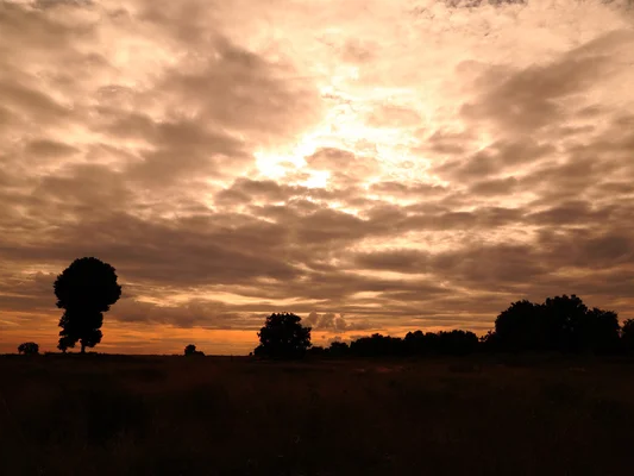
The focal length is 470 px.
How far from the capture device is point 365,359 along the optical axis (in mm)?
73977

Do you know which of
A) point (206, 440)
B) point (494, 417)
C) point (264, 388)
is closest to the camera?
point (206, 440)

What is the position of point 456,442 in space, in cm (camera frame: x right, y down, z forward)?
(332, 487, 1111)

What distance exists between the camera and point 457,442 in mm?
11129

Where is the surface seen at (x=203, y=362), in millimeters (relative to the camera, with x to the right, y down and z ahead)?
(-6226, 6884, 26159)

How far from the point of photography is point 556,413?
47.8 ft

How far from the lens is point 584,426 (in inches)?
515

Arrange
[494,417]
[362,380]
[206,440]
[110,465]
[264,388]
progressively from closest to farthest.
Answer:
[110,465] < [206,440] < [494,417] < [264,388] < [362,380]

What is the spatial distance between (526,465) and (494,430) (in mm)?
3150

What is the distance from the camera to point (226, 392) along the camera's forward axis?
15.6 meters

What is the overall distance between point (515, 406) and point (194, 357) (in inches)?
964

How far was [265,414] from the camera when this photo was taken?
1316 cm

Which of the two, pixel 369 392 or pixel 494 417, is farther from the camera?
pixel 369 392

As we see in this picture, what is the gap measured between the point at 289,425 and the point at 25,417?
6.67m

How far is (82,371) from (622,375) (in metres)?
33.6

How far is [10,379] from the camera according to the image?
55.2ft

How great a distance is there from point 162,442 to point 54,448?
81.9 inches

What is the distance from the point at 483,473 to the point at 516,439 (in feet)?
9.97

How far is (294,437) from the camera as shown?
11.4 metres

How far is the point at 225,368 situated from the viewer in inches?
904

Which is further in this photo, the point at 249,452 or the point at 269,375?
the point at 269,375

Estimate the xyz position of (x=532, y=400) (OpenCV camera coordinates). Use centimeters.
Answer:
(783, 591, 1687)
